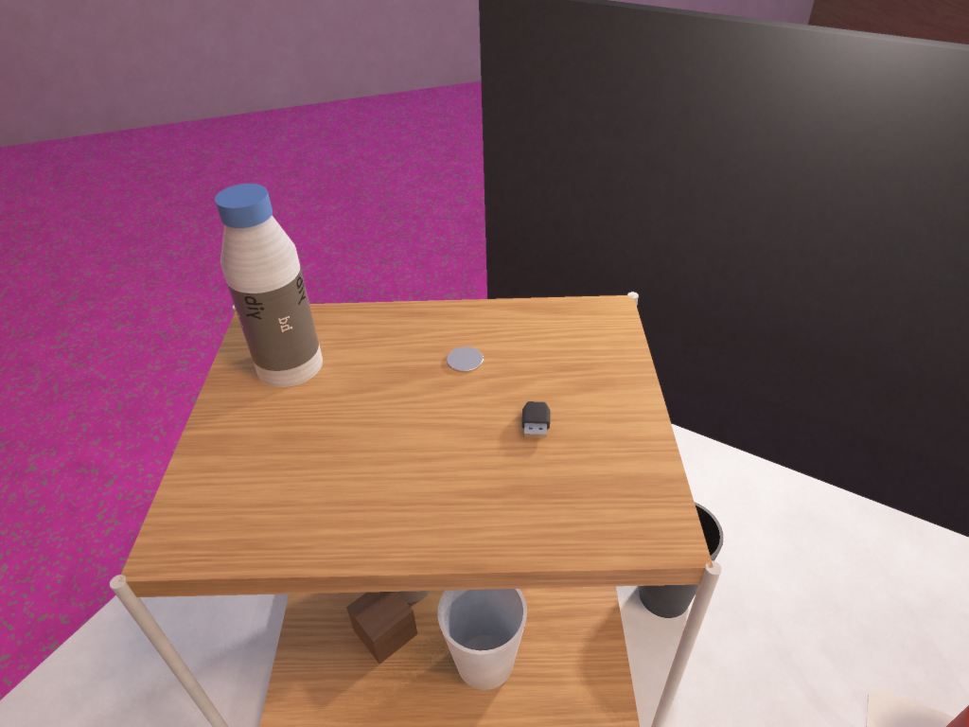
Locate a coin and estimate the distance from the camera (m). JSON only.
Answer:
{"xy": [465, 359], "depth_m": 0.484}

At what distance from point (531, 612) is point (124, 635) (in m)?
0.385

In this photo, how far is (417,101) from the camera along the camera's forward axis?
3431 millimetres

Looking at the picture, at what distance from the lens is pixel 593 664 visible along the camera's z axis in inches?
23.50

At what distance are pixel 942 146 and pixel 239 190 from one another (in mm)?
697

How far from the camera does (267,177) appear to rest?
111.89 inches

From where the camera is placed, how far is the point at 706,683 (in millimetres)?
598

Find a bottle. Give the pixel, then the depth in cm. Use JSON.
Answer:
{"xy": [267, 288], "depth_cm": 41.7}

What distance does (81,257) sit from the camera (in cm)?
241.3

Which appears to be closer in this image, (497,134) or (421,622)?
(421,622)

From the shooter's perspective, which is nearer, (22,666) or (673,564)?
(673,564)

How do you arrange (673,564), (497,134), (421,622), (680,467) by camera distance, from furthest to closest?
(497,134) > (421,622) > (680,467) > (673,564)

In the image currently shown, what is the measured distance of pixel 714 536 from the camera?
1.965 feet

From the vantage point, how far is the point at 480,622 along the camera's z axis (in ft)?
1.986

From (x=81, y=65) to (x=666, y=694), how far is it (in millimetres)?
3575

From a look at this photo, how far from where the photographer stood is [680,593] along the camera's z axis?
1.984 ft

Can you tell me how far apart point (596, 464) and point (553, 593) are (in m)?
0.285

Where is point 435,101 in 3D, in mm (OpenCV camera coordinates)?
(-244, -1311, 3424)

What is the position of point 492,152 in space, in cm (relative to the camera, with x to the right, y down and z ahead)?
(1.2, -31.2, 101.1)
